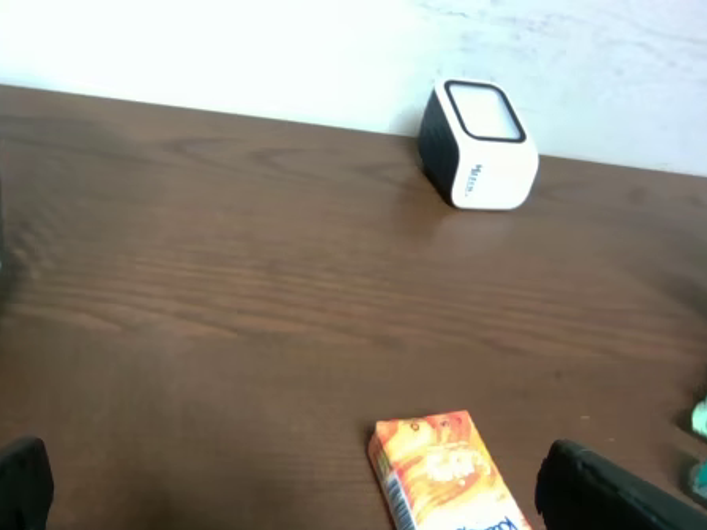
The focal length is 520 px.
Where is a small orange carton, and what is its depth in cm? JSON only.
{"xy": [462, 524], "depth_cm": 22.7}
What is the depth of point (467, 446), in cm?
25.7
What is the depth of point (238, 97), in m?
0.57
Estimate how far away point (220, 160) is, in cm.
49.6
